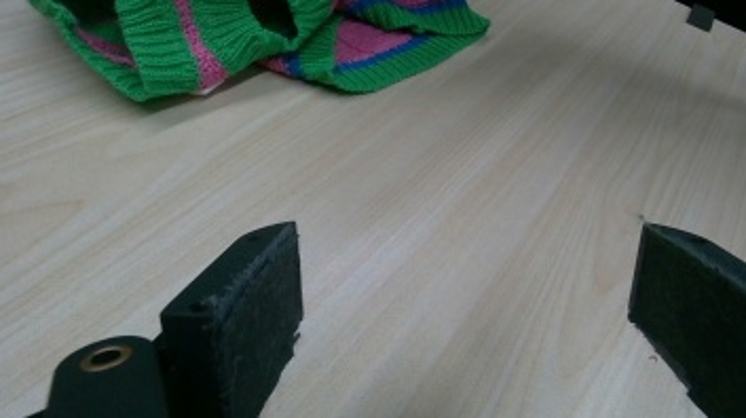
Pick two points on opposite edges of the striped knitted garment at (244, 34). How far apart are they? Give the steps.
True size ≈ 21.3 cm
Edges: (62, 34), (482, 34)
Size in pixels = 482 - 62 = 420 px
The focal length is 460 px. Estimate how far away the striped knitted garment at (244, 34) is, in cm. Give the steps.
Depth = focal length × true size / size in pixels = 460 × 21.3 / 420 = 23.3 cm
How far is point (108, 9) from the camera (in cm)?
21.2
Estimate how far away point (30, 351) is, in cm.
12.6
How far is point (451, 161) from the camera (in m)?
0.211
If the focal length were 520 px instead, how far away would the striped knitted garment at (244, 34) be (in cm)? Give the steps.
Depth = focal length × true size / size in pixels = 520 × 21.3 / 420 = 26.4 cm
